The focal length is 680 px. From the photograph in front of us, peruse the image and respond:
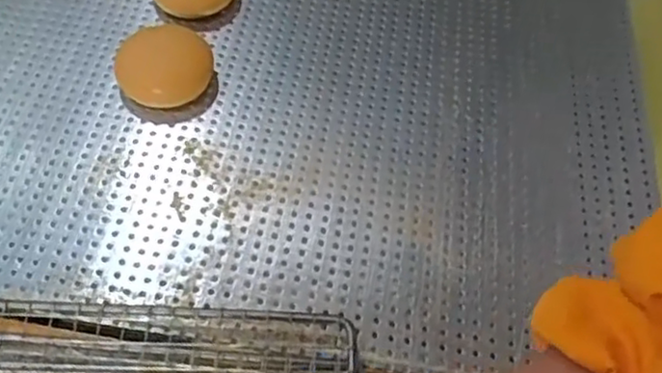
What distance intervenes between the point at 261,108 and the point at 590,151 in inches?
13.19

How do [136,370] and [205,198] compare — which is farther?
[205,198]

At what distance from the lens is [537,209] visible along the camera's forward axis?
0.651 metres

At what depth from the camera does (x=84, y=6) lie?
0.784 metres

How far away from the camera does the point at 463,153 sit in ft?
2.241

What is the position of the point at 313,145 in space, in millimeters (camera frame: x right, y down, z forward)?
(-18, -43, 689)

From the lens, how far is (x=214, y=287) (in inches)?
23.30

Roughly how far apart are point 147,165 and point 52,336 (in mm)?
188

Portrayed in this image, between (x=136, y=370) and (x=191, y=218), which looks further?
(x=191, y=218)

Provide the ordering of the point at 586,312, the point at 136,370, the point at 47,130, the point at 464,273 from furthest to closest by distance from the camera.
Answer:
the point at 47,130
the point at 464,273
the point at 136,370
the point at 586,312

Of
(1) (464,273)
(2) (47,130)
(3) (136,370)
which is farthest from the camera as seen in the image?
(2) (47,130)

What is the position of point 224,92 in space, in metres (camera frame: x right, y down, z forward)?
(-0.114, -0.101, 0.714)

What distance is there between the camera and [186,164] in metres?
0.668

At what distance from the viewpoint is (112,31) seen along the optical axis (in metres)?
0.763

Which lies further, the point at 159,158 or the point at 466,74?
the point at 466,74

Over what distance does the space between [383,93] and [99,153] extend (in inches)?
11.86

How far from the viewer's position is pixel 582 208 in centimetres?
65.1

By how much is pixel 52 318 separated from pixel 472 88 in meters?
0.471

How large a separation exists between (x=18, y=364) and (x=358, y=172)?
341 millimetres

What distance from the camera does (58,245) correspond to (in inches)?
23.72

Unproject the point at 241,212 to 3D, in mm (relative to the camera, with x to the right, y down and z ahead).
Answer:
(-85, 23, 640)

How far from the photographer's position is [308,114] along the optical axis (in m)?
0.707

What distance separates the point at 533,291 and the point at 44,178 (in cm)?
46.3
